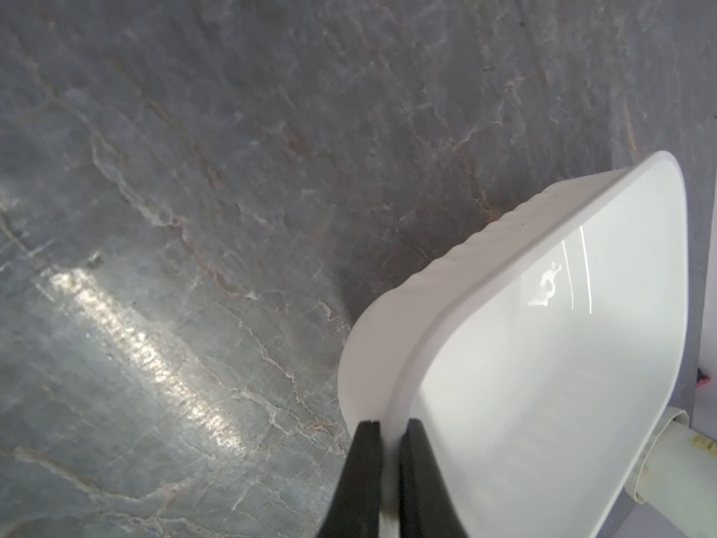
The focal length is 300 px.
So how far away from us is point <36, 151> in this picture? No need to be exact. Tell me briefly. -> 12 centimeters, roughly.
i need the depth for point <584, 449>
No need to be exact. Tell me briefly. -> Close to 18 centimeters.
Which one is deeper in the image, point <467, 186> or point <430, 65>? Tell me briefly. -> The farther one is point <467, 186>.
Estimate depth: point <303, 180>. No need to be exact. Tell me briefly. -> Close to 16 centimeters.
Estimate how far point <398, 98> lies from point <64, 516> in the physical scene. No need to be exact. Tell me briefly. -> About 26 centimeters apart.
